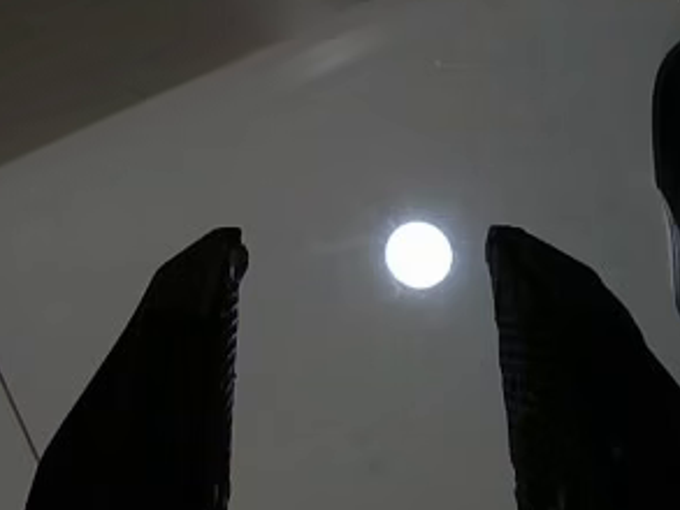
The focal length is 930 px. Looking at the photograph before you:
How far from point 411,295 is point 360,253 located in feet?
0.155

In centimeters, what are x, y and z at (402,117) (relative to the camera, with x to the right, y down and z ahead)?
(4.3, -9.6, 63.4)

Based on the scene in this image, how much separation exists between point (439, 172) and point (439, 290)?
0.282ft

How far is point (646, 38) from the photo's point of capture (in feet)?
1.949

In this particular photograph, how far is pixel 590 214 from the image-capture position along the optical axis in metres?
0.631

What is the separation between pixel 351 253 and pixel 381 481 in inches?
7.00

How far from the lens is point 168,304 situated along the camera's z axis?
0.089 m

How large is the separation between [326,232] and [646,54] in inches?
9.81

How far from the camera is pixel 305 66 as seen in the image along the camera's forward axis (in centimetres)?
63.4

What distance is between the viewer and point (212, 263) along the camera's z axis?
0.098 meters

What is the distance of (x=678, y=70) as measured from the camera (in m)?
0.585

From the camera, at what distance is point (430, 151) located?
63.8 cm

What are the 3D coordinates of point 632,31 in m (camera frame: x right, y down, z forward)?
(0.190, -0.146, 0.594)

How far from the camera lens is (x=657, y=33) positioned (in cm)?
59.2

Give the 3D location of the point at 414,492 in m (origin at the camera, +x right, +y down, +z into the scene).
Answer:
(0.055, 0.176, 0.715)

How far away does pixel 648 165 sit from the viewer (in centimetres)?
61.7
